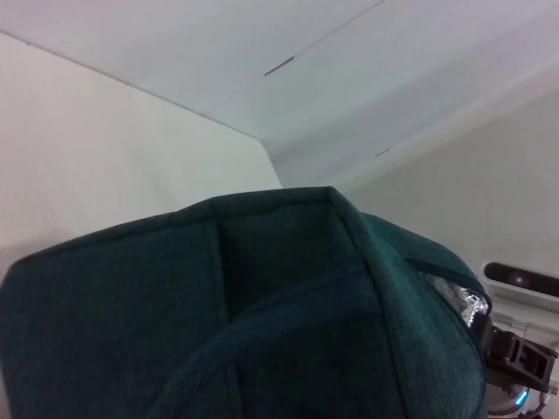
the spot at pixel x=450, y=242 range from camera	146.3cm
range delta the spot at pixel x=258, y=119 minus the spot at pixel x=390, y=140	-39.7cm
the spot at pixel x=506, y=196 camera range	142.1cm
